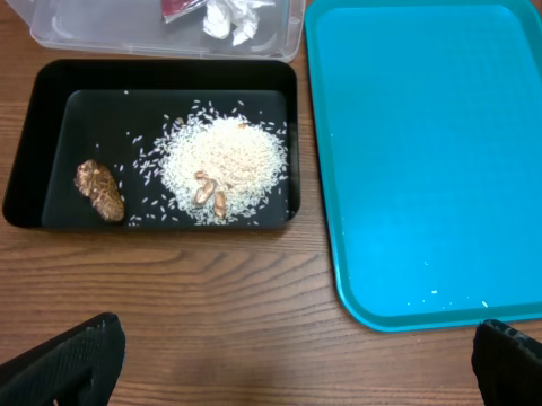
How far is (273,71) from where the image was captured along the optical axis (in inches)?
15.84

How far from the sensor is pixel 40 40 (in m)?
0.443

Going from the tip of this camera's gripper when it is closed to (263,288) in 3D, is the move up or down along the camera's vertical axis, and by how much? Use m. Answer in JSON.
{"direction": "down", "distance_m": 0.048}

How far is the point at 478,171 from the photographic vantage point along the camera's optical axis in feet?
1.278

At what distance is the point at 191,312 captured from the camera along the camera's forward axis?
350 millimetres

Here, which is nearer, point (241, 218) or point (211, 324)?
point (211, 324)

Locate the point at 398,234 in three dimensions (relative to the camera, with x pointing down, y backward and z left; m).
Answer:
(0.032, -0.369, -0.132)

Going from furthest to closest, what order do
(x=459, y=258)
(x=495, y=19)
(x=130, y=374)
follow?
1. (x=495, y=19)
2. (x=459, y=258)
3. (x=130, y=374)

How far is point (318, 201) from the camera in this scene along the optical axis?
1.261 feet

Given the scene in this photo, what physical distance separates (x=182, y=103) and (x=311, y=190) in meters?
0.177

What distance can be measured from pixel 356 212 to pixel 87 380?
0.323 meters

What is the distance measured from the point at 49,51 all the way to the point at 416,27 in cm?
45.4

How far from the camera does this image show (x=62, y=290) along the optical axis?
36.0 centimetres

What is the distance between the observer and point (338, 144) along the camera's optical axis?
0.405 metres

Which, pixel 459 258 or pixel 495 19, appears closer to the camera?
pixel 459 258

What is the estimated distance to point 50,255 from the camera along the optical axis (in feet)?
1.220

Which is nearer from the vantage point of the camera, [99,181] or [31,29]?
[99,181]

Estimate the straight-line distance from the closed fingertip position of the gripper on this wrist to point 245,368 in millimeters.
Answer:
266

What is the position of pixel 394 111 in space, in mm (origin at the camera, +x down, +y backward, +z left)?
(-108, -418, -145)

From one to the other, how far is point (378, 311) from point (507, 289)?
5.30 inches

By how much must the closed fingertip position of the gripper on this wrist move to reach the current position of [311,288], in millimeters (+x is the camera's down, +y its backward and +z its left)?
(49, -259, -33)

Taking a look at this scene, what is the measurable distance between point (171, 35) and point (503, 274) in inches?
17.44

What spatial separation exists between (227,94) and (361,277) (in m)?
0.253

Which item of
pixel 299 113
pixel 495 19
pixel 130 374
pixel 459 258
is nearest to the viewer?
pixel 130 374

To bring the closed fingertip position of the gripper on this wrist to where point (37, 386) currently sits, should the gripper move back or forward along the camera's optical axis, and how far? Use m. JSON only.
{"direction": "back", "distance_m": 0.026}

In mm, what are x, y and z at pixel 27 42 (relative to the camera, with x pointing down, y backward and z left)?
(-193, -462, 290)

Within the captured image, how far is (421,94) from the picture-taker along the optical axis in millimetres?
425
